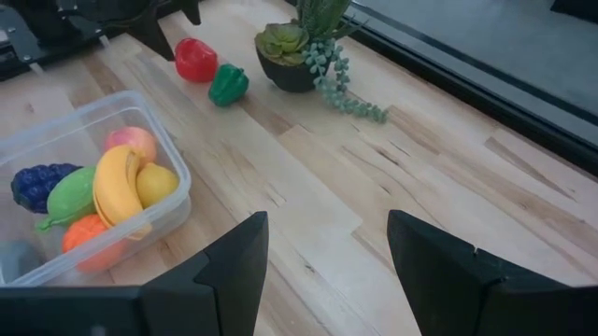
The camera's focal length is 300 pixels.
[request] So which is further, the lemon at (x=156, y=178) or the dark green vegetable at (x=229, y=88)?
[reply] The dark green vegetable.
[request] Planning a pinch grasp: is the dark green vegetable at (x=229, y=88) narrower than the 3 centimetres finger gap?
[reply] No.
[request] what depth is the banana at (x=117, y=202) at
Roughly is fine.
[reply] Approximately 27 centimetres.
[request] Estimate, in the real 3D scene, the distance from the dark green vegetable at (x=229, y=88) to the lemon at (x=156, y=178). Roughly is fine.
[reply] Approximately 15 centimetres.
